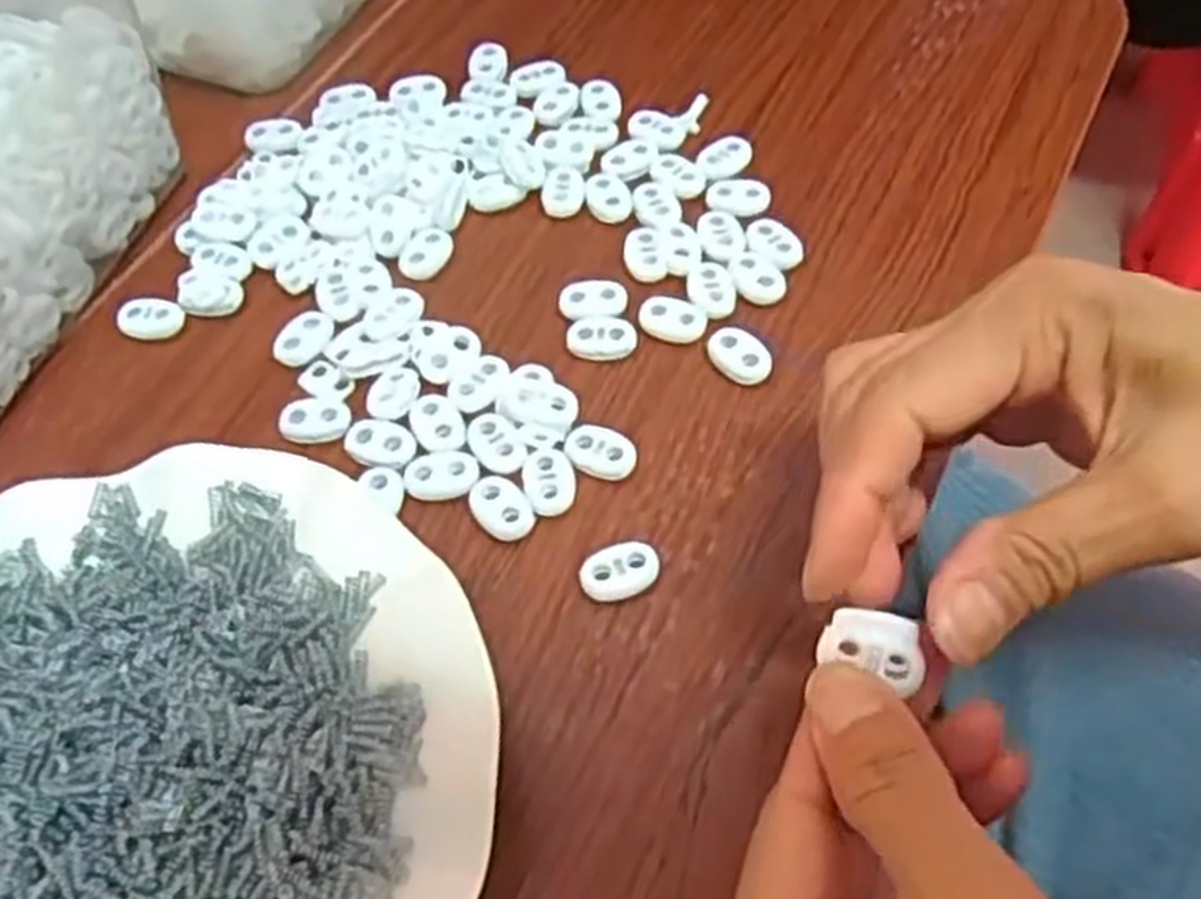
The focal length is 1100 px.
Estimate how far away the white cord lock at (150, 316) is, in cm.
38.2
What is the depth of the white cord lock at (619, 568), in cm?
31.4
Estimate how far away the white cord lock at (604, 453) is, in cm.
33.7
